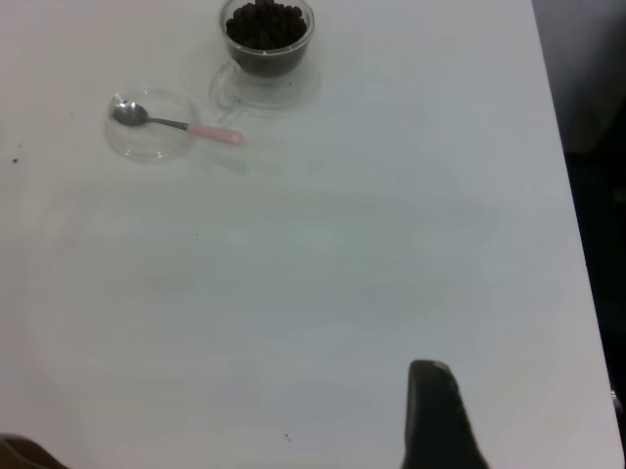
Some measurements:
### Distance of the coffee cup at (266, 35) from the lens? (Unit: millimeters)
533 millimeters

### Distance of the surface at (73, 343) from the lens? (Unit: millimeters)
468 millimeters

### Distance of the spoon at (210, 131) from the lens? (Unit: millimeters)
572 millimeters

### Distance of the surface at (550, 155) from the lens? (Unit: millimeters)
572 millimeters

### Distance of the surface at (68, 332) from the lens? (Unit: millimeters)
472 millimeters

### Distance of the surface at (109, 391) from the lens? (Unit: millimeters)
450 millimeters

